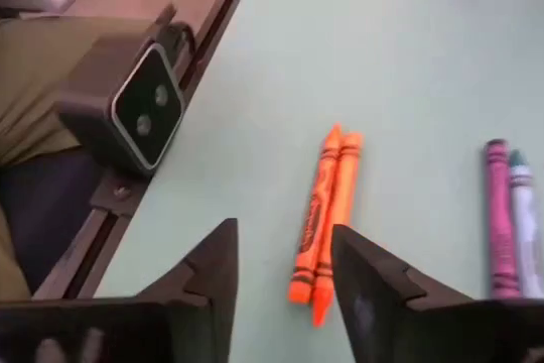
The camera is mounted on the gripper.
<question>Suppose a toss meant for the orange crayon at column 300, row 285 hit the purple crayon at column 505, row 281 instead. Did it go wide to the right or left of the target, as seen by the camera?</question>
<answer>right</answer>
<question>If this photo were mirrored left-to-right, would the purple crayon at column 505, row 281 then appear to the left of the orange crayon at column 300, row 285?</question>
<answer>yes</answer>
